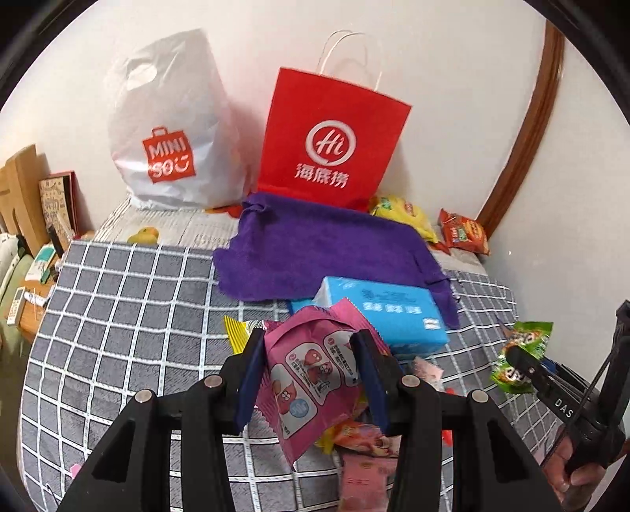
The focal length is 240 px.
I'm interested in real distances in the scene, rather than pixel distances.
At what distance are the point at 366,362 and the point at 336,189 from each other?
0.395 metres

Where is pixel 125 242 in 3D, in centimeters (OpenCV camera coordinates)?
(-27.3, -4.6, 27.6)

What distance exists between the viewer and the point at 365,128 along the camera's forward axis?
0.349 m

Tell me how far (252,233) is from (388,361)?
0.957 ft

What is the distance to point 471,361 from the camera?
1.002 feet

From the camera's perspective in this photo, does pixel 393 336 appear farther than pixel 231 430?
Yes

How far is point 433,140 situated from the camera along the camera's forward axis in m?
0.480

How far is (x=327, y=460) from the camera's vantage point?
0.581ft

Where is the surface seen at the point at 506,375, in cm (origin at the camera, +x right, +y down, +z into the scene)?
(19.6, 10.2, 16.6)

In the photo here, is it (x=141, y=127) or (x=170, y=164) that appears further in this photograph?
(x=170, y=164)

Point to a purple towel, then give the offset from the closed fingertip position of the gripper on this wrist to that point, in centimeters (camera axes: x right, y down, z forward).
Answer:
[315,244], offset (0.8, -8.4, 27.4)

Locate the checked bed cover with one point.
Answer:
(130,299)

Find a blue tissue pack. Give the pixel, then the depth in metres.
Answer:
[390, 315], 0.256 metres

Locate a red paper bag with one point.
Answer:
(331, 138)

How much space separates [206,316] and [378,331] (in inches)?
7.65

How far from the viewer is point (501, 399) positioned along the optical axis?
25.1 centimetres

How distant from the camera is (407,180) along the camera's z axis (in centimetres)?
55.9

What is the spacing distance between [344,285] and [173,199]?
335 millimetres

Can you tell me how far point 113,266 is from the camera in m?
0.255

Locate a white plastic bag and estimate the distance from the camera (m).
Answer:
(169, 130), 0.272 m

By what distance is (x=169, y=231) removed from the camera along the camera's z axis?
345 mm

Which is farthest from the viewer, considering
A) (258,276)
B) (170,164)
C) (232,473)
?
(170,164)

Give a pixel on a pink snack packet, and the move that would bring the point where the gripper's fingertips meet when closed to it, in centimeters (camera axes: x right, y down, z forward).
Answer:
[311, 378], offset (0.1, 0.9, -3.5)
